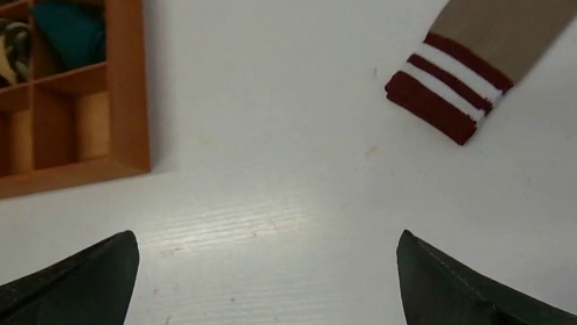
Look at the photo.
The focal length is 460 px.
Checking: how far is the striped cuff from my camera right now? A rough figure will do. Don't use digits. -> Three hundred forty-one millimetres
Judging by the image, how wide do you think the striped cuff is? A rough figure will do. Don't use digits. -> Seventy-one millimetres
